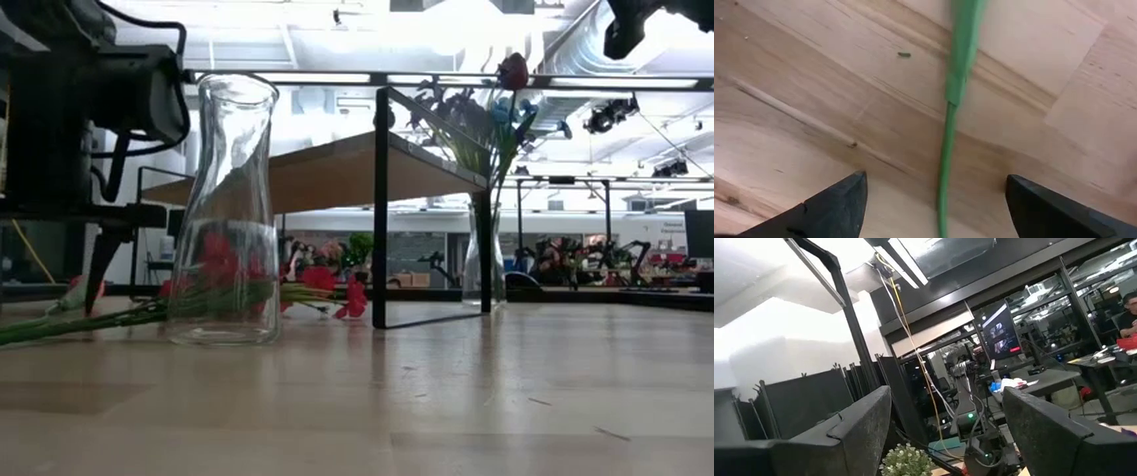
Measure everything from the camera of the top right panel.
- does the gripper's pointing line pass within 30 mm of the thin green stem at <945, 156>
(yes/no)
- Yes
